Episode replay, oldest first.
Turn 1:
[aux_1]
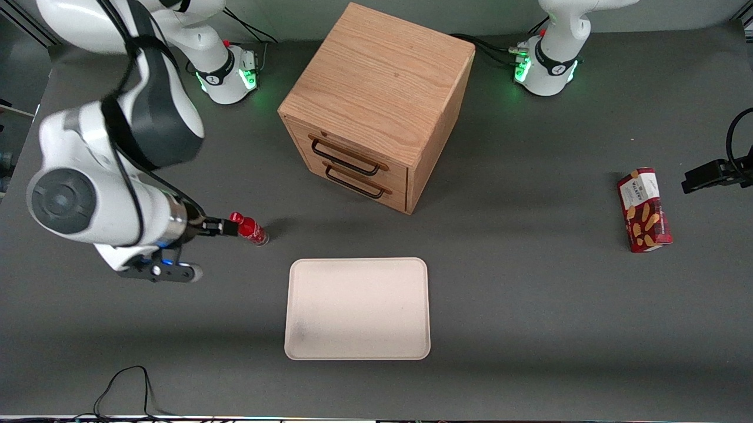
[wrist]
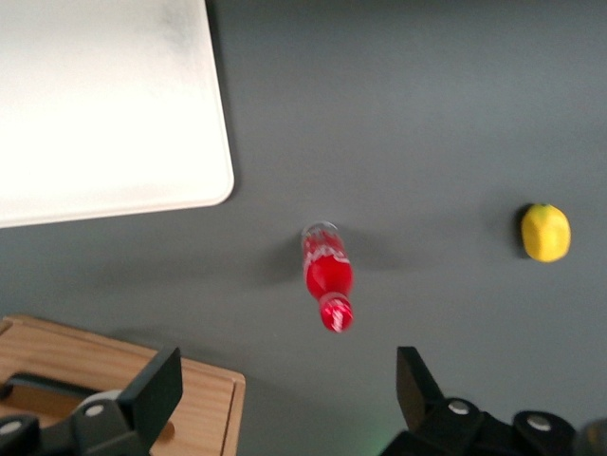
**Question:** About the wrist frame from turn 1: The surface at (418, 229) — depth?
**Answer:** 491 millimeters

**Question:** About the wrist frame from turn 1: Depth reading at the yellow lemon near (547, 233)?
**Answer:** 458 millimeters

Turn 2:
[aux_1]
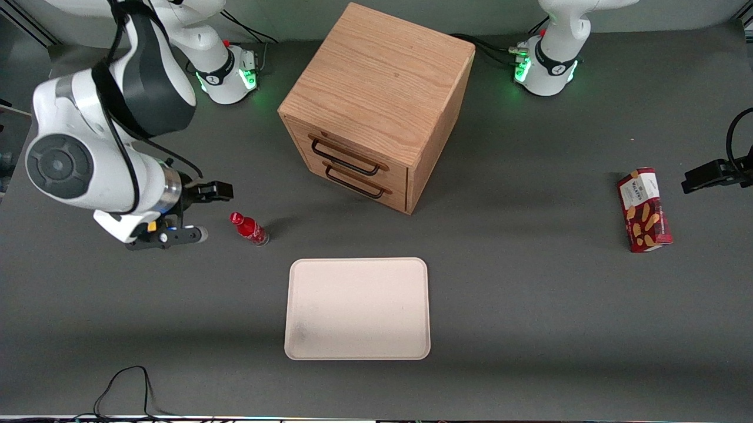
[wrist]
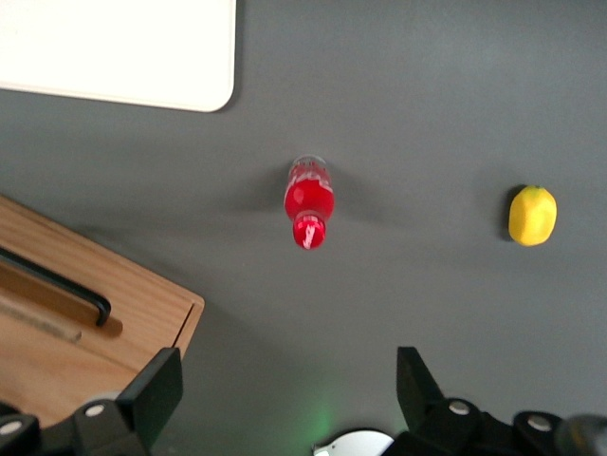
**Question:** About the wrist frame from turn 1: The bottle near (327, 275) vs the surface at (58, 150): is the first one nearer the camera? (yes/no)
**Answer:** Yes

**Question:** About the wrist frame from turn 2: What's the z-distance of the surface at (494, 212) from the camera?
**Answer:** 499 millimeters

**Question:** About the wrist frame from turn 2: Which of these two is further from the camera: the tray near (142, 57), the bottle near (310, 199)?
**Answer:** The tray

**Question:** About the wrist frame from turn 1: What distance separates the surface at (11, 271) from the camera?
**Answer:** 472 millimeters

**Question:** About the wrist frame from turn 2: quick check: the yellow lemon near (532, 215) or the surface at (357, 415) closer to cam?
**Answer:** The yellow lemon near (532, 215)

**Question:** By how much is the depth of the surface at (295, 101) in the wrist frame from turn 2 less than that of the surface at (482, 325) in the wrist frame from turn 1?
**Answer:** 121 millimeters

